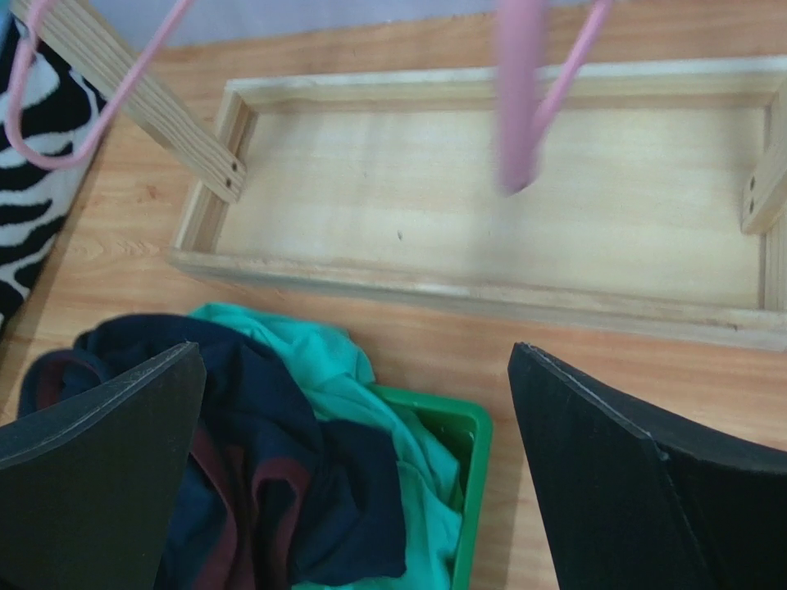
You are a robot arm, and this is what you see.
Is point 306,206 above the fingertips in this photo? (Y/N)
Y
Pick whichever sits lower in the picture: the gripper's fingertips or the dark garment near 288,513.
the dark garment near 288,513
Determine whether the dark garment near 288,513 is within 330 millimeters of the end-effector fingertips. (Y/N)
Y
